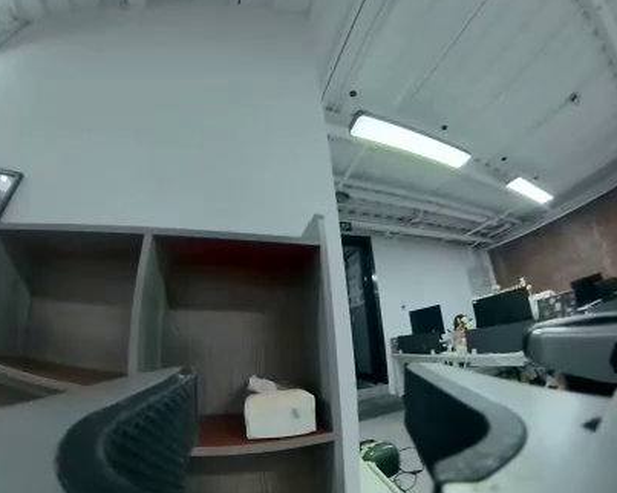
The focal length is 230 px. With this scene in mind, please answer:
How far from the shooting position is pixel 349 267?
3.609 m

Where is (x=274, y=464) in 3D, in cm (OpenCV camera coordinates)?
(-5.6, 37.4, 30.4)

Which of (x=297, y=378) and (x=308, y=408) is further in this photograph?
(x=297, y=378)

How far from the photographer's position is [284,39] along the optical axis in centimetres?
88.1

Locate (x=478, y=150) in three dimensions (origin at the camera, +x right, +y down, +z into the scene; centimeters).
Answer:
(193.7, -109.6, 219.8)

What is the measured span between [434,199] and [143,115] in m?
3.266

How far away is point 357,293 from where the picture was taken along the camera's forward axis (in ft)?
11.150

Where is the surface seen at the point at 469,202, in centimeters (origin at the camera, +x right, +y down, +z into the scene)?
(246.9, -67.7, 312.8)

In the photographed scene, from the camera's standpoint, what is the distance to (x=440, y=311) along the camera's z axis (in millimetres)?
2495

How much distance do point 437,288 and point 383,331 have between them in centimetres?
128.0

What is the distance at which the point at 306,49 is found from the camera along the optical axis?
88.3 centimetres

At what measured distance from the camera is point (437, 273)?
3691mm

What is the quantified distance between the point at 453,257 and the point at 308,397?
454.9cm

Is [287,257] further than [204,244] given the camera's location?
Yes

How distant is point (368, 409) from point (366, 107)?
10.671 feet

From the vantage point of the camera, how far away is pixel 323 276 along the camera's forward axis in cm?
32.9

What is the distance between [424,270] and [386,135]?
9.147ft

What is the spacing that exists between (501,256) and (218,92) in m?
5.319

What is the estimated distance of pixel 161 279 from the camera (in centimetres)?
31.3

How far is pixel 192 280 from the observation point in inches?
15.18

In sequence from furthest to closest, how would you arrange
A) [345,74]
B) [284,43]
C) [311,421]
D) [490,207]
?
[490,207] > [345,74] > [284,43] > [311,421]

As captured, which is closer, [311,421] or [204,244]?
[311,421]

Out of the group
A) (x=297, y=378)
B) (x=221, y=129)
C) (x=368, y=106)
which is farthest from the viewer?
(x=368, y=106)
